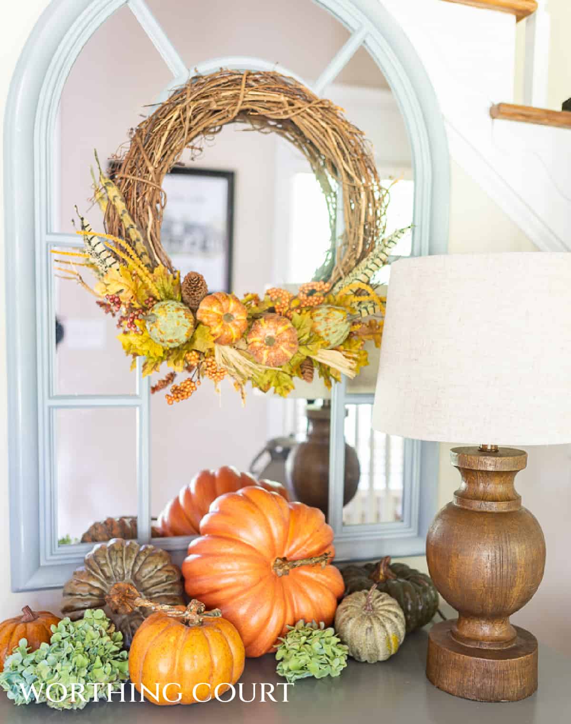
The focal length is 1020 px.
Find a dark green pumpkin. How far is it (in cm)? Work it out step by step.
Position in the image: (397, 587)
Edges: (347, 565), (437, 607)
Span in pixels = √((437 - 347)² + (607 - 565)²) = 99 px
True span ≈ 16.8 cm
Distance from the camera = focal length × true span / span in pixels = 1020 × 16.8 / 99 = 173.1 cm
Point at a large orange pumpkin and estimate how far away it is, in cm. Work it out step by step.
Position in the image: (263, 565)
Edges: (210, 512), (327, 625)
Span in pixels = √((327 - 210)² + (625 - 512)²) = 163 px
True span ≈ 25.9 cm
Distance from the camera = focal length × true span / span in pixels = 1020 × 25.9 / 163 = 162.1 cm
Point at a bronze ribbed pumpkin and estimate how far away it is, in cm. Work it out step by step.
Position in the image: (122, 570)
Edges: (64, 593), (179, 571)
Span in pixels = √((179 - 64)² + (593 - 571)²) = 117 px
True span ≈ 18.5 cm
Distance from the camera = focal length × true span / span in pixels = 1020 × 18.5 / 117 = 161.3 cm
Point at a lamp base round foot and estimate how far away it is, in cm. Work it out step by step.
Position in the image: (483, 667)
Edges: (428, 659), (536, 674)
Span in pixels = √((536 - 428)² + (674 - 659)²) = 109 px
True span ≈ 16.4 cm
Distance from the camera = focal length × true span / span in pixels = 1020 × 16.4 / 109 = 153.5 cm
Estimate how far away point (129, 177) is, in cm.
167.9
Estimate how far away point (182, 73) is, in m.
1.718
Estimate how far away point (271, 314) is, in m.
1.705
